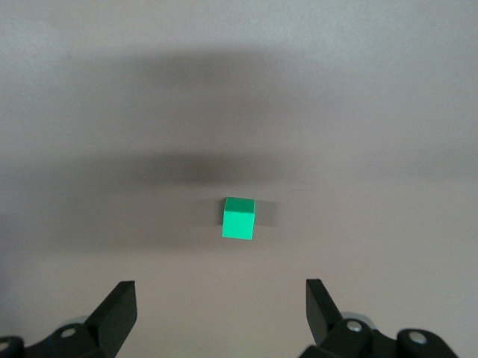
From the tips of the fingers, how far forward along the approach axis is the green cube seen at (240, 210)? 170 mm
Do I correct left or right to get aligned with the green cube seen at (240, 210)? right
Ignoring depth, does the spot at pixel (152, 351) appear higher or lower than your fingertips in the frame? lower
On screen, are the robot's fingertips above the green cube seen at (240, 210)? no
